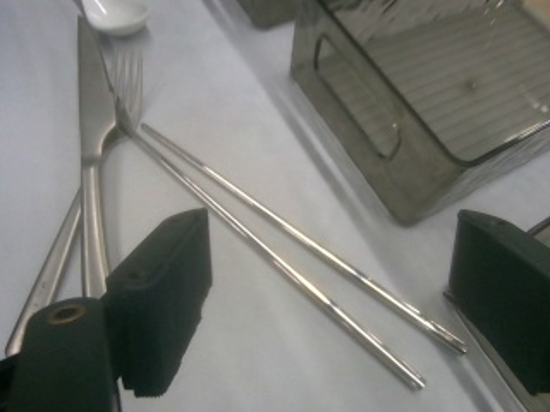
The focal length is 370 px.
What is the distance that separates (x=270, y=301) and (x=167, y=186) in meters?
0.10

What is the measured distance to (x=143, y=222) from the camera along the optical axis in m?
0.23

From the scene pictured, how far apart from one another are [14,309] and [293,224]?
0.509 ft

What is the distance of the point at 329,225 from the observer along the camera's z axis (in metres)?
0.23

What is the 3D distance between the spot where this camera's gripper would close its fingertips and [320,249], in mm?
113

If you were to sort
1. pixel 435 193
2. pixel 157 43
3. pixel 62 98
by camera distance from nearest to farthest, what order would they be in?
1. pixel 435 193
2. pixel 62 98
3. pixel 157 43

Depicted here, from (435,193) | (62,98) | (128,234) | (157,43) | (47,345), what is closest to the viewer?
(47,345)

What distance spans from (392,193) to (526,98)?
6.60 inches

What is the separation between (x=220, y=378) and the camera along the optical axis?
190 mm

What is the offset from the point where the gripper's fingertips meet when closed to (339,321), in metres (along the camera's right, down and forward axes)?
(0.021, 0.056, 0.094)

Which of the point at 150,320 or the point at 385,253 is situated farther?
the point at 385,253

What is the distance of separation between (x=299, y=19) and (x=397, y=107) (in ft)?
0.32

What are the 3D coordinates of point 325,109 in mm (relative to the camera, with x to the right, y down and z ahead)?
(35, -66, 253)

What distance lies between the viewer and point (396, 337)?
8.03 inches

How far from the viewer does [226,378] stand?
19.1 centimetres

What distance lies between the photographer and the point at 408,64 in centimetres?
29.5

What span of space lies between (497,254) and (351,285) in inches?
5.62

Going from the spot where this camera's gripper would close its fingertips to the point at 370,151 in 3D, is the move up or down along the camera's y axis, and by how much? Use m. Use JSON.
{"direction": "up", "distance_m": 0.042}

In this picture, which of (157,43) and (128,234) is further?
(157,43)

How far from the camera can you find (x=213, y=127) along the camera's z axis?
258mm

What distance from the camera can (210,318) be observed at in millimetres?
203

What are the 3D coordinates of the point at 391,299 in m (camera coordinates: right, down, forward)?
(0.067, 0.054, 0.212)

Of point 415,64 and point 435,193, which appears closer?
point 435,193

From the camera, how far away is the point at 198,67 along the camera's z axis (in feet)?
0.92

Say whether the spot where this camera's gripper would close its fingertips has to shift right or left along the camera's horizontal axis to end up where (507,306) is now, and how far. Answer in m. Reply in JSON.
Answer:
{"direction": "right", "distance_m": 0.034}

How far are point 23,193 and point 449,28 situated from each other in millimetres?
349

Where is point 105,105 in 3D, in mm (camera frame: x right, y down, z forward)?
(-110, -66, 249)
